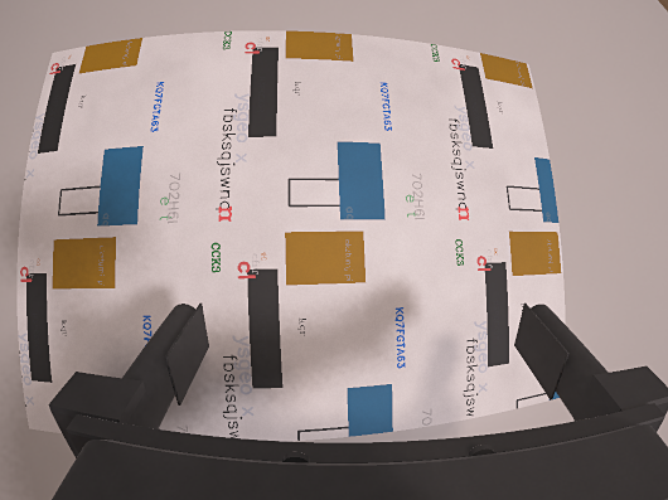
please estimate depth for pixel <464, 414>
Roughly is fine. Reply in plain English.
Roughly 18 cm.
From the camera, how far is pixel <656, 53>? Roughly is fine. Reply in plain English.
25 cm or so.
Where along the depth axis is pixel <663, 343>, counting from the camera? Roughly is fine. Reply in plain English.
Pixel <663, 343> sits about 21 cm away.
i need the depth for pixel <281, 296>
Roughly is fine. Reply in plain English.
Roughly 17 cm from the viewpoint.
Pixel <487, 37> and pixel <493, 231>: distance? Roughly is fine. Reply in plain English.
My estimate is 13 cm.
